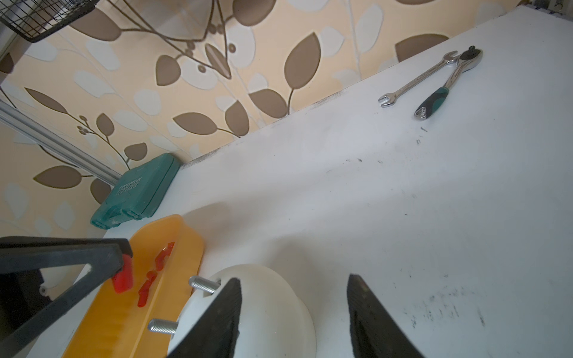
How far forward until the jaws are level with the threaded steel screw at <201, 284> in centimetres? 4.7
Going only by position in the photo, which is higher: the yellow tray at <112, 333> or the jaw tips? the jaw tips
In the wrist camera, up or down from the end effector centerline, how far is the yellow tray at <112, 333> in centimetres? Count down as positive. +28.4
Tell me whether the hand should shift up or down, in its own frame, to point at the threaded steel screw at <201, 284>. down
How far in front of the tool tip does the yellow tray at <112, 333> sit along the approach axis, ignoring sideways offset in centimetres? 12.5
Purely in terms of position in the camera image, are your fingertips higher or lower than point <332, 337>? higher
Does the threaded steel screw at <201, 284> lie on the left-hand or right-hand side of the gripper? left
